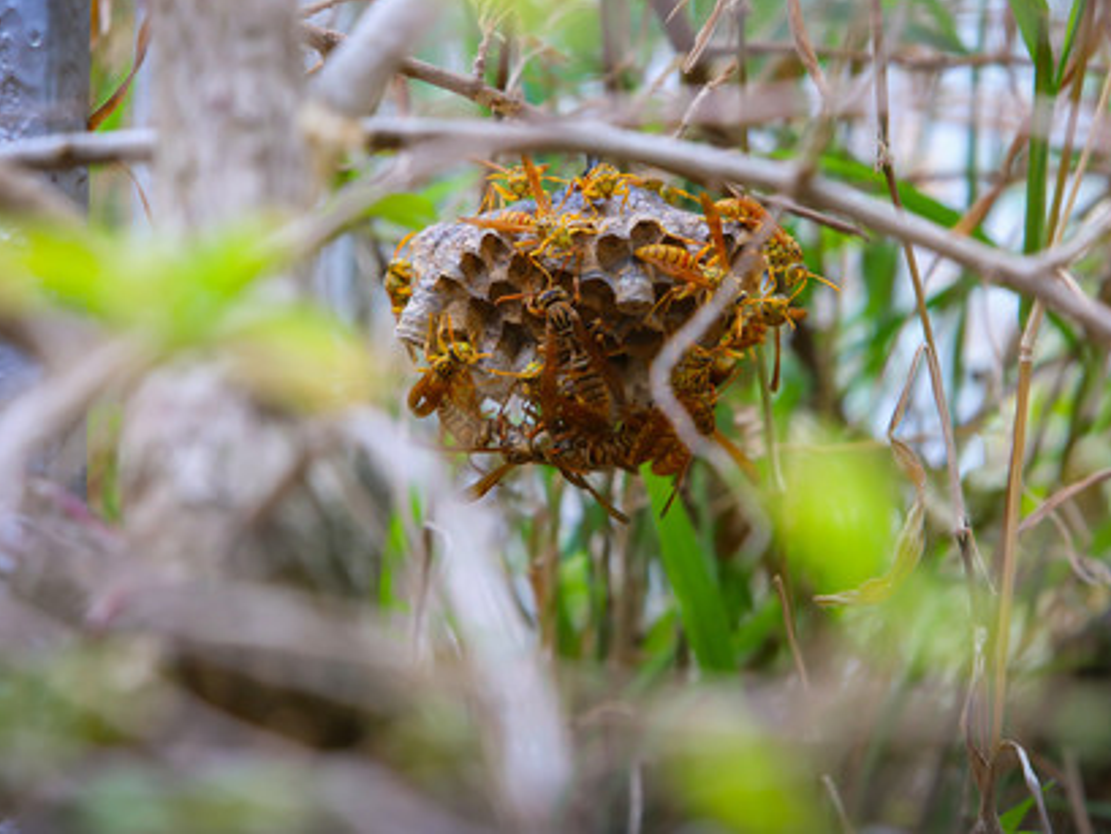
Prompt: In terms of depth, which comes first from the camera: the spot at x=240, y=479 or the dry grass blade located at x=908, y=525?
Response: spot at x=240, y=479

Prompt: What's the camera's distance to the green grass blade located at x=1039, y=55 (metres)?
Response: 0.430

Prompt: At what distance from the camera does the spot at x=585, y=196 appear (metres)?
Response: 0.393

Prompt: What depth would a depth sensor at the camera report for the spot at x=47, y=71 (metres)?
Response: 0.429

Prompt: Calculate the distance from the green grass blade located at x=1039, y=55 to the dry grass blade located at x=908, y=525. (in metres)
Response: 0.149

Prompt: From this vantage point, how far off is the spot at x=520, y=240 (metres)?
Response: 0.386

